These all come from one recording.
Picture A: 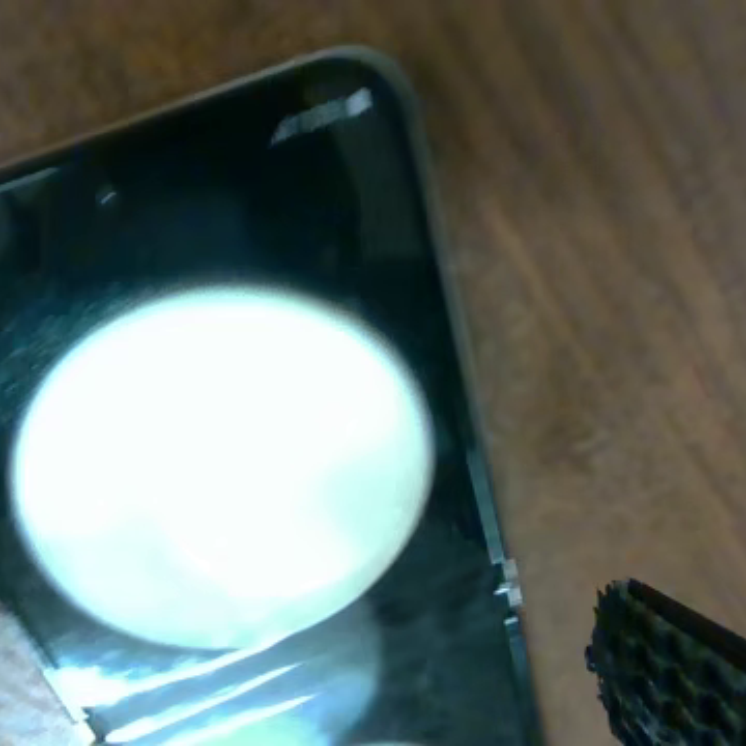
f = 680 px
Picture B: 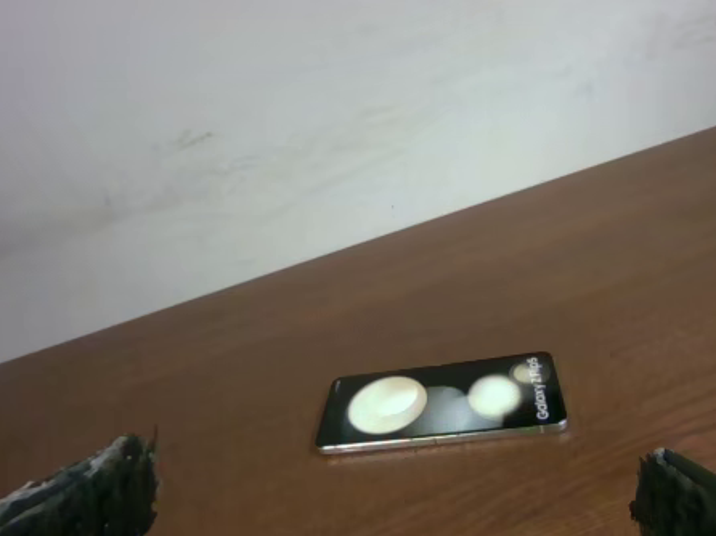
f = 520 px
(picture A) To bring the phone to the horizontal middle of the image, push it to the right.
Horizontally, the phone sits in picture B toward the right.
